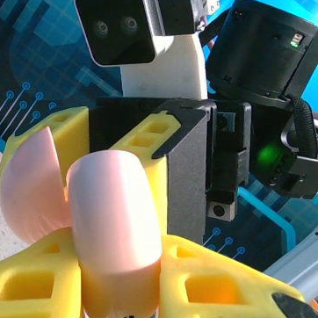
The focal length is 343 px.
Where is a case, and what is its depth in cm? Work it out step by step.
Pixel: (113, 226)
Edge pixels: (74, 246), (160, 232)
Apparent size = √((160 - 74)² + (246 - 232)²) = 87 px
True size ≈ 1.9 cm
Distance = focal length × true size / apparent size = 343 × 1.9 / 87 = 7.5 cm
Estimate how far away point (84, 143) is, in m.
0.176
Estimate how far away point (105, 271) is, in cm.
7.1
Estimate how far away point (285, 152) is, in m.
0.245
